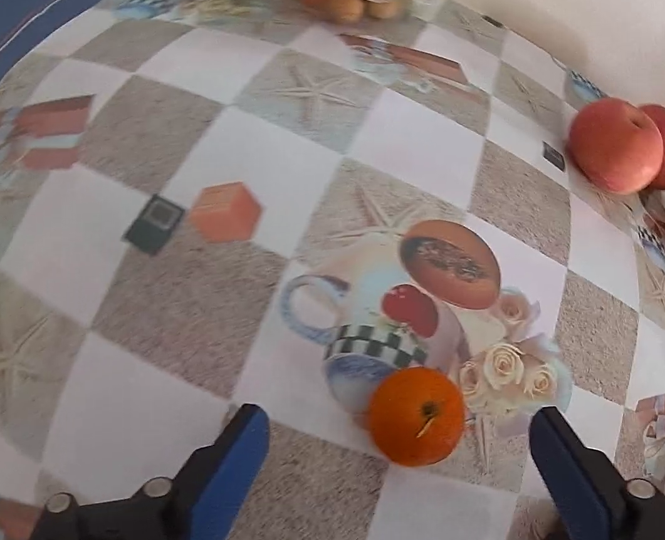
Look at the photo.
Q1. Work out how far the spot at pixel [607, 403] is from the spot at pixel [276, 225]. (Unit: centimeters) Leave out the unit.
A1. 19.5

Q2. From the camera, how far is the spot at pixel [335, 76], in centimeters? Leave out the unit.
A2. 20.4

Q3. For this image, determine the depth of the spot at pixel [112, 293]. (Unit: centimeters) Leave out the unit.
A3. 13.9

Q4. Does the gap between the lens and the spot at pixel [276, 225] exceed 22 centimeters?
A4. No

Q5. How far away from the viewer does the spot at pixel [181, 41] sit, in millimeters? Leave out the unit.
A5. 196

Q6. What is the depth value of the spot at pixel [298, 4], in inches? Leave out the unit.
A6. 9.3

